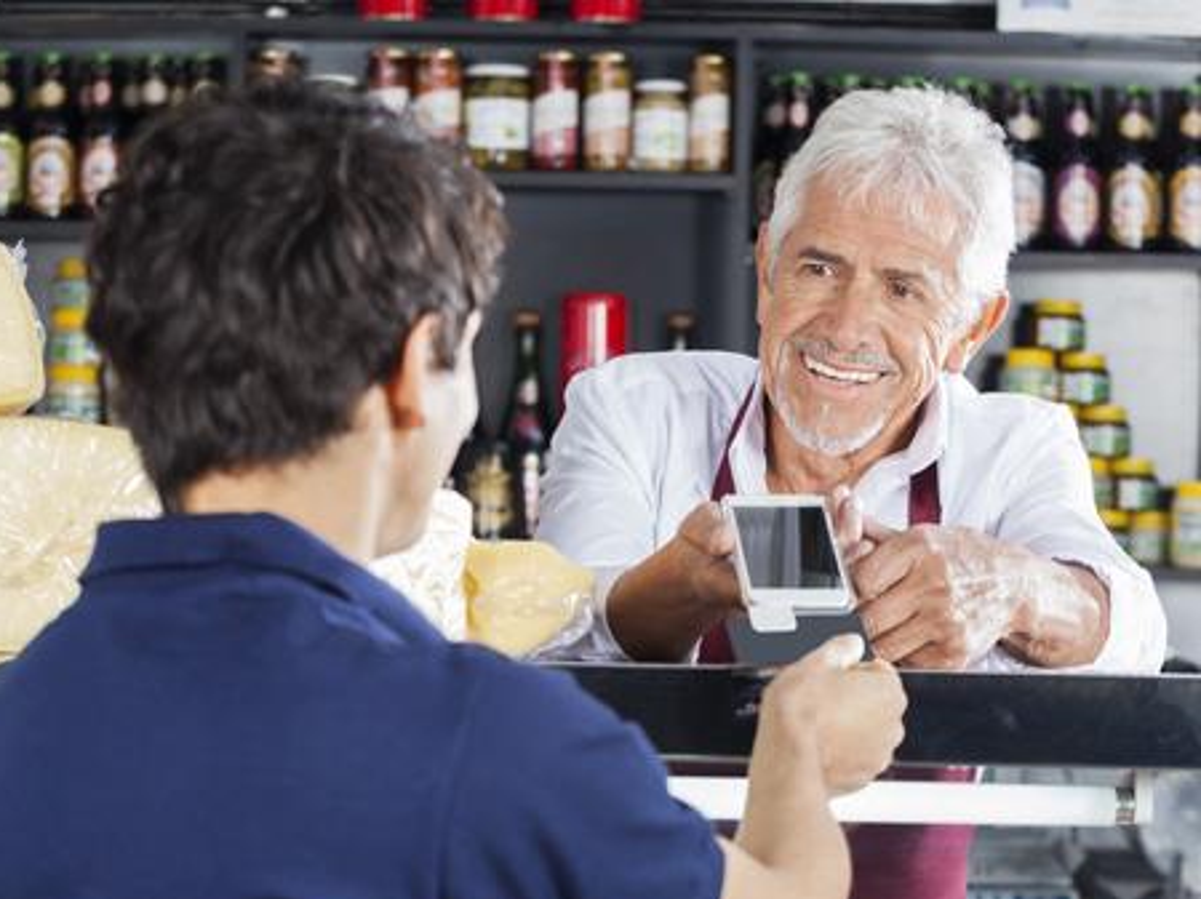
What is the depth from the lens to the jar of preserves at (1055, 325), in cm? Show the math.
Edges: (1059, 299), (1059, 353)
Physical size across the line of sight ~ 10.0 cm
Size in the image = 353 - 299 = 54 px
Focal length ~ 2160 px
Depth = focal length * physical size / size in the image = 2160 * 10.0 / 54 = 400.0 cm
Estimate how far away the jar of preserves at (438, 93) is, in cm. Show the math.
Edges: (441, 47), (441, 134)
Physical size across the line of sight ~ 15.2 cm
Size in the image = 134 - 47 = 87 px
Depth = focal length * physical size / size in the image = 2160 * 15.2 / 87 = 377.4 cm
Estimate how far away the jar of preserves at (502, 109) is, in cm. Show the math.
Edges: (497, 62), (495, 168)
Physical size across the line of sight ~ 18.4 cm
Size in the image = sqrt((497 - 495)**2 + (168 - 62)**2) = 106 px
Depth = focal length * physical size / size in the image = 2160 * 18.4 / 106 = 374.9 cm
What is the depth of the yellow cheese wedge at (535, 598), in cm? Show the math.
Edges: (463, 589), (593, 589)
Physical size across the line of sight ~ 8.7 cm
Size in the image = 593 - 463 = 130 px
Depth = focal length * physical size / size in the image = 2160 * 8.7 / 130 = 144.6 cm
